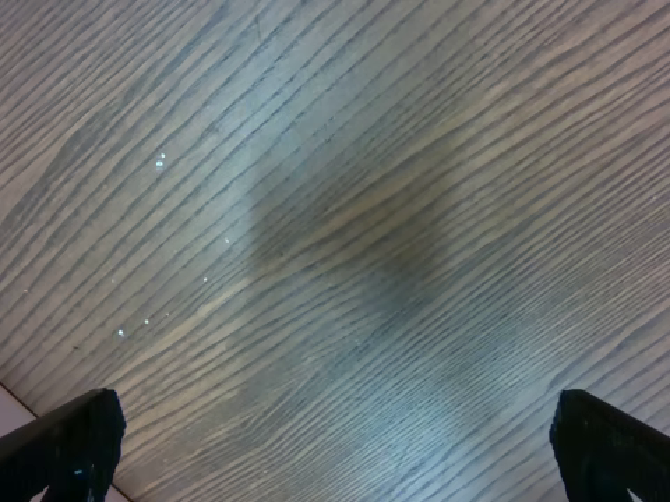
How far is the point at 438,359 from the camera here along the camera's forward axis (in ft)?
0.907

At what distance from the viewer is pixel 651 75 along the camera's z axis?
245mm

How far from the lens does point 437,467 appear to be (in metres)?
0.292

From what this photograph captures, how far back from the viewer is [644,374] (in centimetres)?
28.1

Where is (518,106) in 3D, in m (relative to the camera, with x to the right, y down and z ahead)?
(0.100, -0.079, 0.247)

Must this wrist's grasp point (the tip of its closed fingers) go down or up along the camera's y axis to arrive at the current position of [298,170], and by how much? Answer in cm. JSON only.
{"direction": "up", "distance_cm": 7.9}

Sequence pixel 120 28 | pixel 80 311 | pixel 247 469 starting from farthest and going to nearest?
pixel 247 469 → pixel 80 311 → pixel 120 28

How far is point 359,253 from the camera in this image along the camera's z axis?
10.33 inches

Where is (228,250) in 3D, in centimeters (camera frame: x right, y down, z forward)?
(-6.2, 0.0, 26.1)

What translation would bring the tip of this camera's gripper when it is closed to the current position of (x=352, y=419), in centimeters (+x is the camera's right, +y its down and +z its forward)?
(1.2, 7.1, 18.9)

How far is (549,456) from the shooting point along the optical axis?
29.1cm

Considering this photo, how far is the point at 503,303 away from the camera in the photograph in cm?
27.0

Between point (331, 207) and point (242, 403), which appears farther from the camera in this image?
point (242, 403)

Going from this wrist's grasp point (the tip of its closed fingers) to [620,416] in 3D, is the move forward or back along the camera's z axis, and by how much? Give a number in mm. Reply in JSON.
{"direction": "back", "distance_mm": 17}

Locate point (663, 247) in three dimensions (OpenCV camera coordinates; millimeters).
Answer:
(193, -2, 265)

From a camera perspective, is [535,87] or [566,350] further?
[566,350]

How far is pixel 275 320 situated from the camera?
0.886ft

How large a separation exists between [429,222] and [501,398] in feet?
0.399

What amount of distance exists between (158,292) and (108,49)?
0.445 ft

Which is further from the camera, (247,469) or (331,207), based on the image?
(247,469)

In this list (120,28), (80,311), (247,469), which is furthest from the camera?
(247,469)

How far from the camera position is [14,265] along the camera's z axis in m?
0.261

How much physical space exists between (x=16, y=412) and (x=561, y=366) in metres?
0.334

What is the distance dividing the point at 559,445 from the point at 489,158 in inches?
7.40

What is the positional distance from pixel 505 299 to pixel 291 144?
15.4cm

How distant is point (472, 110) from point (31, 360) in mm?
299

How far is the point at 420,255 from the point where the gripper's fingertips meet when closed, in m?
0.178
